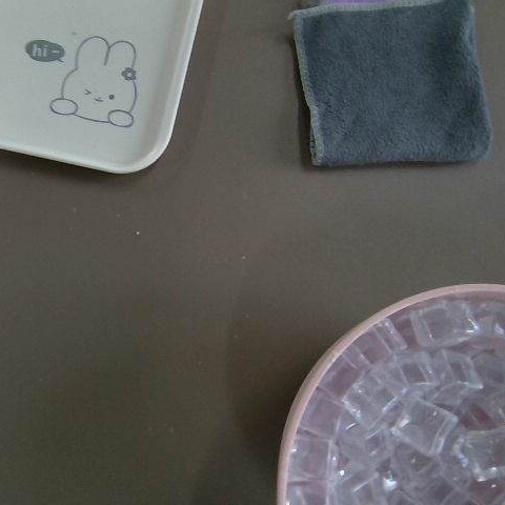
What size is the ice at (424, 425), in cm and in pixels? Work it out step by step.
True size ≈ 2.6 cm
Opposite edges: (413, 446), (435, 405)
Size in the image = √((435 − 413)² + (446 − 405)²) = 47 px
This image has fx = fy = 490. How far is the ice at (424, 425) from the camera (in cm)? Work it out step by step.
Distance = focal length × true size ÷ size in the image = 490 × 2.6 ÷ 47 = 27.1 cm
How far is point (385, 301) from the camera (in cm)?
33.3
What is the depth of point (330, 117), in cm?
33.5
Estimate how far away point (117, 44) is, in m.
0.35
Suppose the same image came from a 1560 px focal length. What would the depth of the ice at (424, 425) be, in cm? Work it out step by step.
Distance = focal length × true size ÷ size in the image = 1560 × 2.6 ÷ 47 = 86.3 cm
